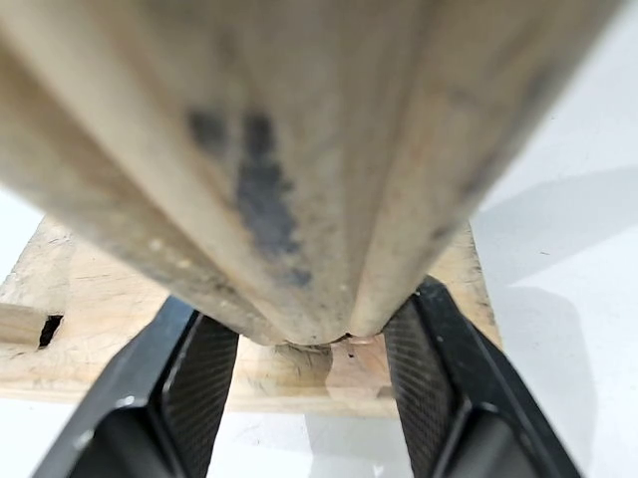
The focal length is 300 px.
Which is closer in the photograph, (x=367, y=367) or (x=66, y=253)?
(x=367, y=367)

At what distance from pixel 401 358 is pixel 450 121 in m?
0.056

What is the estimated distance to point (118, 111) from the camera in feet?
0.107

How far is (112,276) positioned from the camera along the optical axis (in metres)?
0.151

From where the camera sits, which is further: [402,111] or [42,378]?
[42,378]

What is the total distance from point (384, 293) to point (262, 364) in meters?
0.066

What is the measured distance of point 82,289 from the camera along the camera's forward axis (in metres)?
0.153

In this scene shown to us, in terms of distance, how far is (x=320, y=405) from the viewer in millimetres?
101

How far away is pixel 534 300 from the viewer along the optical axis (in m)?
0.112

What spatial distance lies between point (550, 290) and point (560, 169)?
0.063 meters

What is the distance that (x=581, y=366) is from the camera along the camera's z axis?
100 millimetres

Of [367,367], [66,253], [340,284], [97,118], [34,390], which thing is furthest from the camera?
[66,253]

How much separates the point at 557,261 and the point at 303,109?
130mm

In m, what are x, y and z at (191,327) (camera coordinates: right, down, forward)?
(-0.027, 0.016, 0.065)

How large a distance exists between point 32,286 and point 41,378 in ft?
0.208

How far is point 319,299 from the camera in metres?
0.060

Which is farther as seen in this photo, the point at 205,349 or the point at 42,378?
the point at 42,378

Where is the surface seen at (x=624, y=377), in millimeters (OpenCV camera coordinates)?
(98, 40, 96)

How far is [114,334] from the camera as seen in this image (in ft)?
0.434

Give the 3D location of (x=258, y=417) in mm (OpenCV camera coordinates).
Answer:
(-21, 58, 107)

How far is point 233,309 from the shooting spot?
0.064 meters

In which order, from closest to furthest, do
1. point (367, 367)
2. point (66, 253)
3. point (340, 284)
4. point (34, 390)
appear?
1. point (340, 284)
2. point (367, 367)
3. point (34, 390)
4. point (66, 253)

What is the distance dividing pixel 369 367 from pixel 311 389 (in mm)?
21
